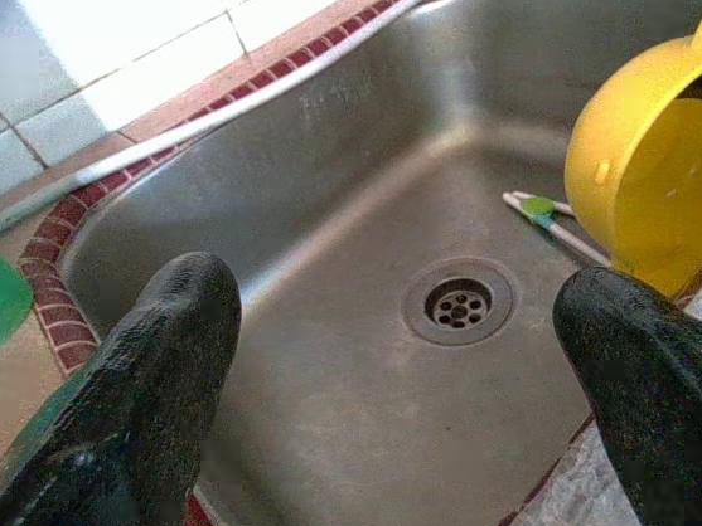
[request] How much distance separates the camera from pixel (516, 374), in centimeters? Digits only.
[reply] 33.1
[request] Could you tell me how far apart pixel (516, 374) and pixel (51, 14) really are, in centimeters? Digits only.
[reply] 41.1
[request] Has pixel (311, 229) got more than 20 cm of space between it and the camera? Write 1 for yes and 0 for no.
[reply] 1
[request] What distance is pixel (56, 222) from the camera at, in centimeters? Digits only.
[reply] 32.7
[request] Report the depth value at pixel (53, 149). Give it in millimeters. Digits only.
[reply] 392
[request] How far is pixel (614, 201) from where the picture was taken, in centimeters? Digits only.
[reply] 20.9
